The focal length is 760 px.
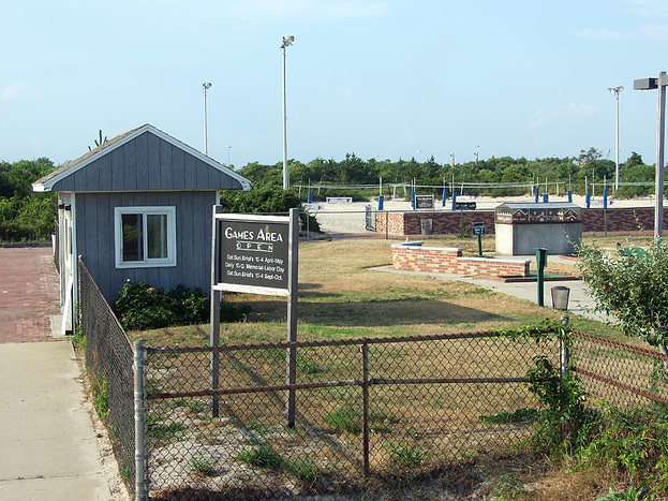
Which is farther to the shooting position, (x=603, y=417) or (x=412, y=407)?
(x=412, y=407)

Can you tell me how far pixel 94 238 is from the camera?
42.6 feet

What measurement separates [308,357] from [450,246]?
21.7 meters

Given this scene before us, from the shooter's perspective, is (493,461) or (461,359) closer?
(493,461)

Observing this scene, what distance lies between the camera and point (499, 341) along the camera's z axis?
11791mm

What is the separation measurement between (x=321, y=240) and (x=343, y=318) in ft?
71.8

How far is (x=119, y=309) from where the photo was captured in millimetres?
12593

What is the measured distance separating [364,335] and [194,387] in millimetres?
4273

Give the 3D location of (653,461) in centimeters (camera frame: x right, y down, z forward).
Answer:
(245, 162, 584)

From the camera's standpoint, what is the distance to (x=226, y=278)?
7.93m

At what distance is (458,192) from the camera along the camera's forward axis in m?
73.7

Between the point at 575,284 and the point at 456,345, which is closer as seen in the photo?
the point at 456,345

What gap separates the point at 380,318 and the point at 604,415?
8.06 metres

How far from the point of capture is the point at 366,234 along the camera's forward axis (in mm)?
39872

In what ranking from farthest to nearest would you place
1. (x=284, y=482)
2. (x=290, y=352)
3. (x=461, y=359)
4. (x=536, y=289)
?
(x=536, y=289) → (x=461, y=359) → (x=290, y=352) → (x=284, y=482)

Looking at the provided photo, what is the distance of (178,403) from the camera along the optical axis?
786 cm

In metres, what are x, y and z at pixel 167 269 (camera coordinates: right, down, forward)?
(-2.95, 0.34, 13.53)

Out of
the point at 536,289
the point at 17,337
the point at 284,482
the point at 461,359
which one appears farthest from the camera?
the point at 536,289

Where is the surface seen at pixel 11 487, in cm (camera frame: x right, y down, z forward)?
(-258, 190, 610)

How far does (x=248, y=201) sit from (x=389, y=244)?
767 centimetres

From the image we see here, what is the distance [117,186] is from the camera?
12.9m

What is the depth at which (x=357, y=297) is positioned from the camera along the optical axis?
57.3 ft

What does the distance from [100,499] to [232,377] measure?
3.02 m
